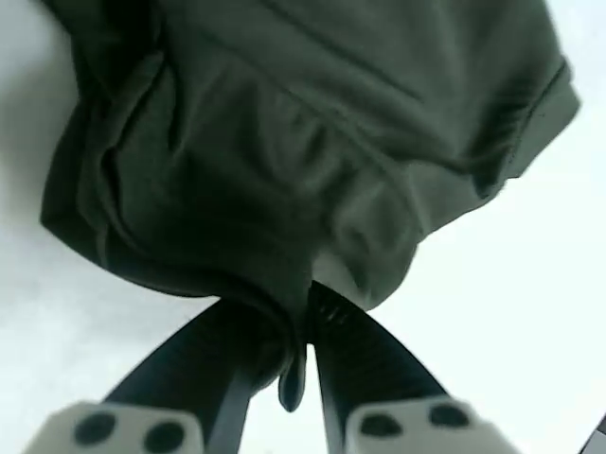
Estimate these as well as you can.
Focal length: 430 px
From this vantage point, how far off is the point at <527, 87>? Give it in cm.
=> Approximately 17.8 centimetres.
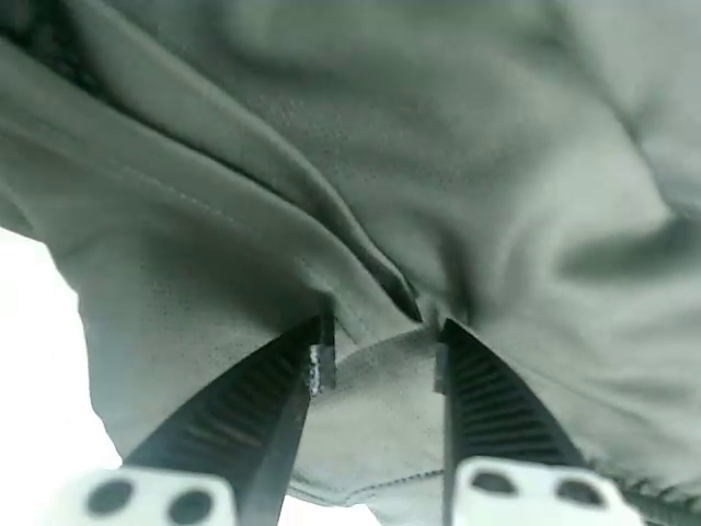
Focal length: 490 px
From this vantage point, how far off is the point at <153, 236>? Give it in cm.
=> Approximately 11.7 centimetres.
